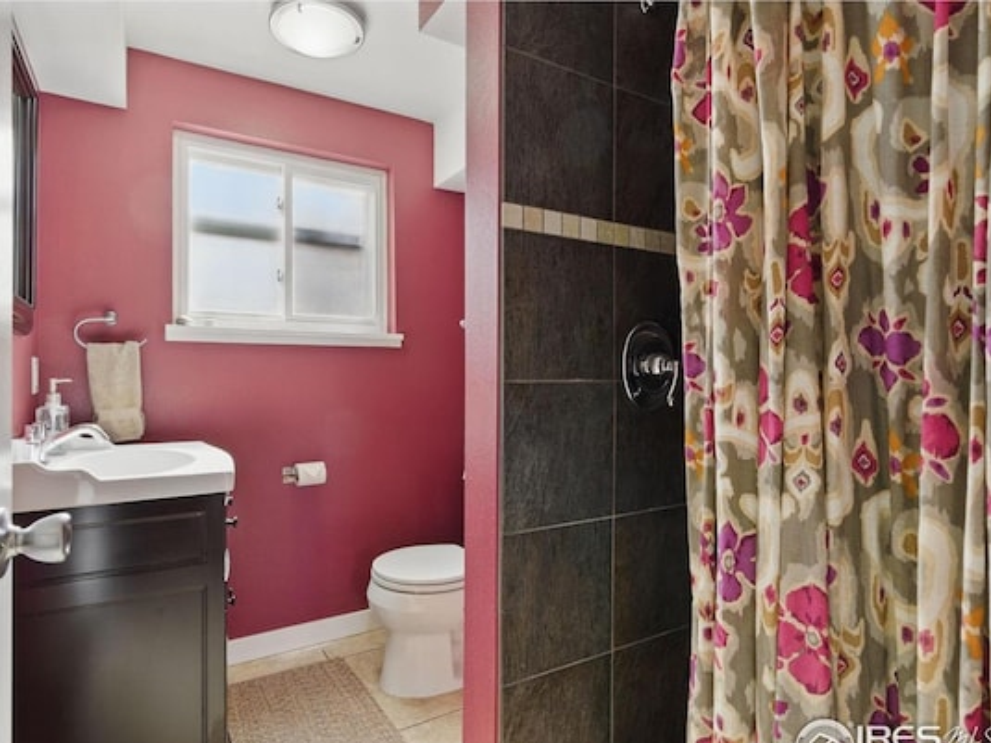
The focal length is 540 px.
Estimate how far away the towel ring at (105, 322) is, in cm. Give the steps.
Edges: (74, 342), (146, 338)
Real span ~ 25.3 cm
Apparent span = sqrt((146 - 74)**2 + (342 - 338)**2) = 72 px
Depth = focal length * real span / apparent span = 540 * 25.3 / 72 = 189.8 cm
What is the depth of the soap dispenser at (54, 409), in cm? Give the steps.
Edges: (54, 377), (51, 439)
Real span ~ 18.8 cm
Apparent span = sqrt((54 - 51)**2 + (439 - 377)**2) = 62 px
Depth = focal length * real span / apparent span = 540 * 18.8 / 62 = 163.7 cm
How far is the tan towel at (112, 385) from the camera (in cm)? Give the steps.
Edges: (113, 342), (117, 442)
Real span ~ 35.1 cm
Apparent span = sqrt((117 - 113)**2 + (442 - 342)**2) = 100 px
Depth = focal length * real span / apparent span = 540 * 35.1 / 100 = 189.5 cm
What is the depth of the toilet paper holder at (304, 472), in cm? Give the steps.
Edges: (282, 476), (327, 472)
Real span ~ 18.5 cm
Apparent span = sqrt((327 - 282)**2 + (476 - 472)**2) = 45 px
Depth = focal length * real span / apparent span = 540 * 18.5 / 45 = 222.0 cm
